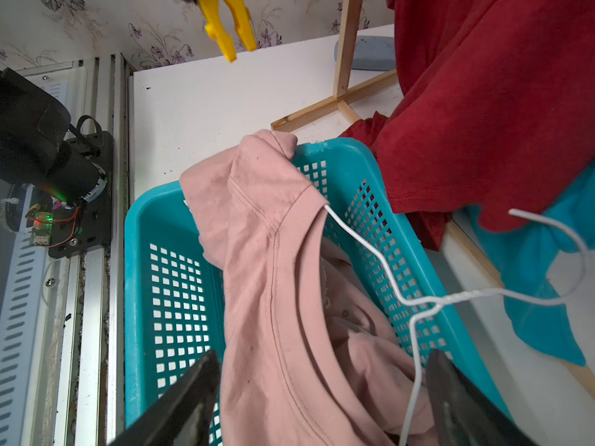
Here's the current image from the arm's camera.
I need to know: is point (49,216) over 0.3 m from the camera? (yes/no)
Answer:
yes
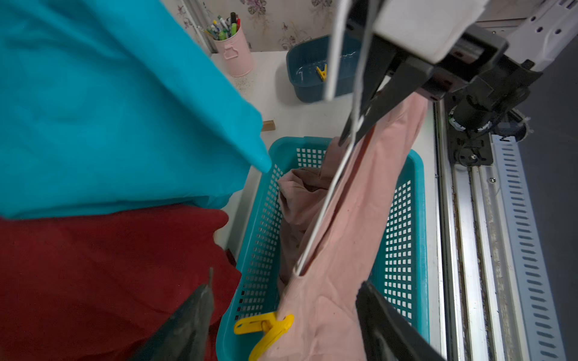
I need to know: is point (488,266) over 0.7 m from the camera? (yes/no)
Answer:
no
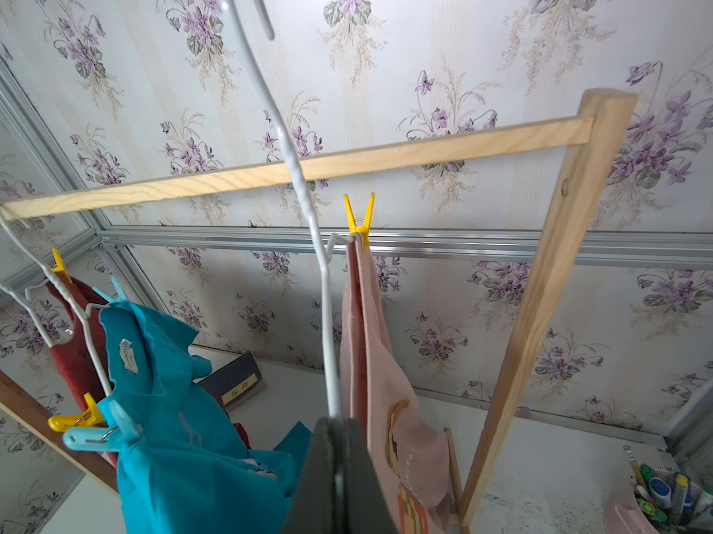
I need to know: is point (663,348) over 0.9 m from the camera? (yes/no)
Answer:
no
